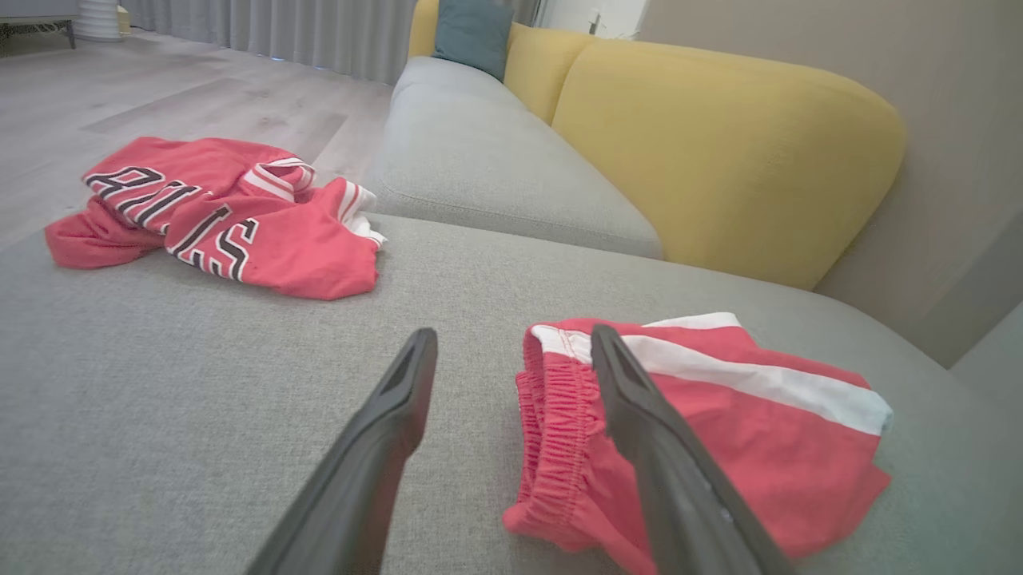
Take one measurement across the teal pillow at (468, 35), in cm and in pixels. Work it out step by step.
True size ≈ 44.1 cm
Edges: (436, 30), (507, 41)
Size in pixels = √((507 - 436)² + (41 - 30)²) = 72 px
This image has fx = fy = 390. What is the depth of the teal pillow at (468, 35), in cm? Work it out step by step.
Distance = focal length × true size / size in pixels = 390 × 44.1 / 72 = 238.9 cm
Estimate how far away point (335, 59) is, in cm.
313.4
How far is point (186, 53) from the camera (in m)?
2.443
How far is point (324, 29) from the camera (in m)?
3.011
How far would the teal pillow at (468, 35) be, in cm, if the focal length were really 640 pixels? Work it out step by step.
Distance = focal length × true size / size in pixels = 640 × 44.1 / 72 = 392.0 cm
